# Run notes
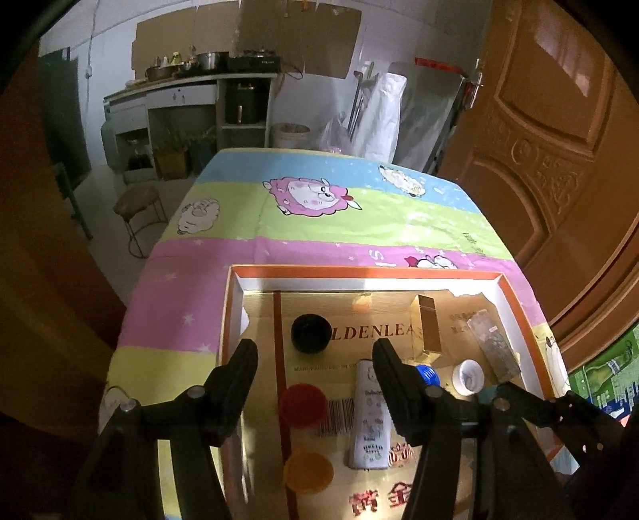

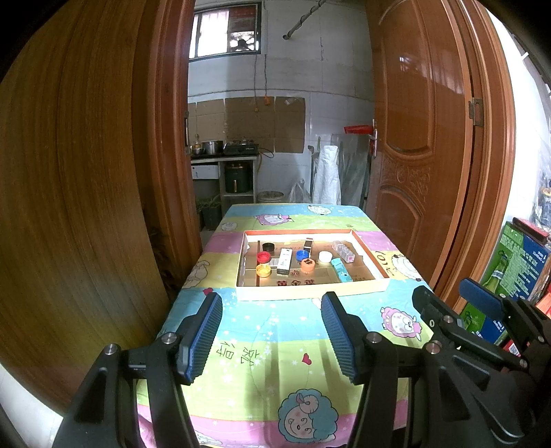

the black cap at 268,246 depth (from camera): 20 inches.
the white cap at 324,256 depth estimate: 19 inches.
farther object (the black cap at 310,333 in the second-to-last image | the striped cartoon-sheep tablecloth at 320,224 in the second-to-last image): The striped cartoon-sheep tablecloth.
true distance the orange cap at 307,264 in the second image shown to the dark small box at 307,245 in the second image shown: 3 inches.
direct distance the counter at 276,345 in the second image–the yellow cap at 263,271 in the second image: 7 inches.
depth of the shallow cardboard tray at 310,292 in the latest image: 14 inches.
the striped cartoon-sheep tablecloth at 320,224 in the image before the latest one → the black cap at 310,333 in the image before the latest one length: 6 inches.
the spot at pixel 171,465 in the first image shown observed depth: 4 inches.
